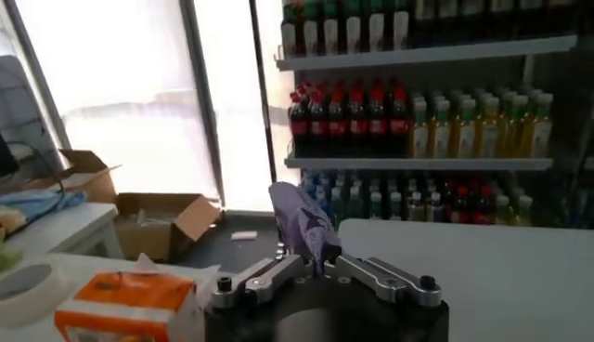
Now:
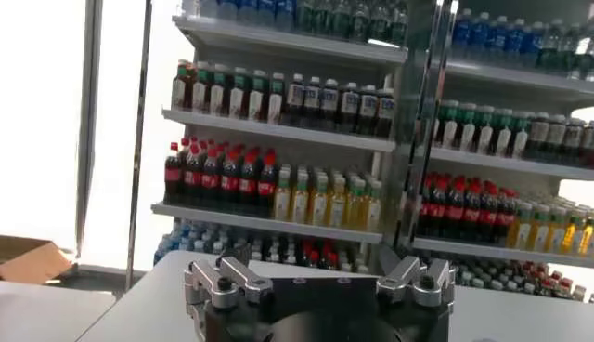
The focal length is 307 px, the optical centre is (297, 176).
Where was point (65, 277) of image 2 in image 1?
[218, 222]
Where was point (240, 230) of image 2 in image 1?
[373, 171]
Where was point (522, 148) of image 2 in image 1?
out of view
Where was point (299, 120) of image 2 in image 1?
[434, 37]
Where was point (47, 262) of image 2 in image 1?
[204, 212]
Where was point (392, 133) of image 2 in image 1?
[570, 23]
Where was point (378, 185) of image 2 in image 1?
[547, 98]
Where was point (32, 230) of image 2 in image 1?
[184, 187]
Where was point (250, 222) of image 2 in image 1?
[387, 164]
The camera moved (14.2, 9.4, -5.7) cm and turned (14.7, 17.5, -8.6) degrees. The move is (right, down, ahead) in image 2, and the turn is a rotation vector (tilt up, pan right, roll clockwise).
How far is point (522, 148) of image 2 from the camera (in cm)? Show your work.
Match in image 1: out of view, so can't triangulate
Depth by eye ≈ 121.5 cm
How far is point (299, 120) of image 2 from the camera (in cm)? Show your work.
Match in image 1: (434, 37)
Lens distortion: small
Corrected for the turn = (434, 37) rotated by (-14.7, -17.5, 8.6) degrees = (337, 143)
Parallax in x = 337 - 299 = 38 px
Pixels from centre = 337 - 297 = 40 px
Depth = (focal length · move right - pixels from centre · move ahead) / parallax = (307 · 14.2 - 40 · (-5.7)) / 38 = (4359.4 - (-228)) / 38 = 4587.4 / 38 = 120.7 cm
